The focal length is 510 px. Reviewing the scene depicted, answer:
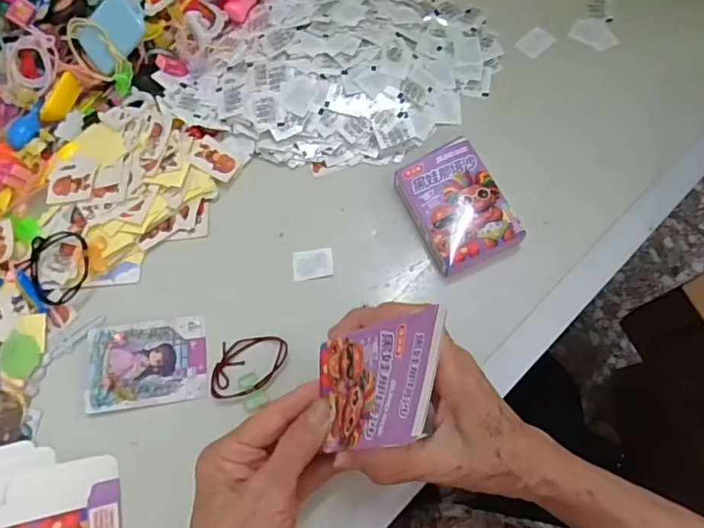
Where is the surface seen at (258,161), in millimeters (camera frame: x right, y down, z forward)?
(-80, -88, 431)

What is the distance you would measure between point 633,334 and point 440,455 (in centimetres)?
54.8

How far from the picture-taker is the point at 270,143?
1.387 feet

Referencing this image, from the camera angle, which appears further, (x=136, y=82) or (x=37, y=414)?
(x=136, y=82)

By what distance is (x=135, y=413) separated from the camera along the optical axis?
14.74 inches

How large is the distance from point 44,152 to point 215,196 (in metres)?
0.156

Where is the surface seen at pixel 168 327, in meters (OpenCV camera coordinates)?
(-0.140, 0.048, 0.391)

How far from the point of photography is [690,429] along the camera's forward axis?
2.155ft

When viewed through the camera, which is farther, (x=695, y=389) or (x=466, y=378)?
(x=695, y=389)

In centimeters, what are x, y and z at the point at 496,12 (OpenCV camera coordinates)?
(13.5, -23.5, 46.2)

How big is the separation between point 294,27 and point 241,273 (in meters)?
0.221

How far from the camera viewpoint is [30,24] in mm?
457

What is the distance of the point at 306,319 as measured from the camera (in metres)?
0.385

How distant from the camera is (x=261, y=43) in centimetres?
43.9

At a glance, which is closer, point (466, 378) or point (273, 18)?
point (466, 378)

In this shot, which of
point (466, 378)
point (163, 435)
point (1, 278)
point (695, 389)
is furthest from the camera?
point (695, 389)

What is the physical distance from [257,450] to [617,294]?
0.918 meters

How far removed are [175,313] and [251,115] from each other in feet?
0.568

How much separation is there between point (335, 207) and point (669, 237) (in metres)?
0.896

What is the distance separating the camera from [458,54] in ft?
1.473

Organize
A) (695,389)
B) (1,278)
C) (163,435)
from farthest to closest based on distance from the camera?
(695,389), (1,278), (163,435)

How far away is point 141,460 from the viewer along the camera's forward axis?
366 millimetres

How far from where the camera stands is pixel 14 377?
1.268 ft
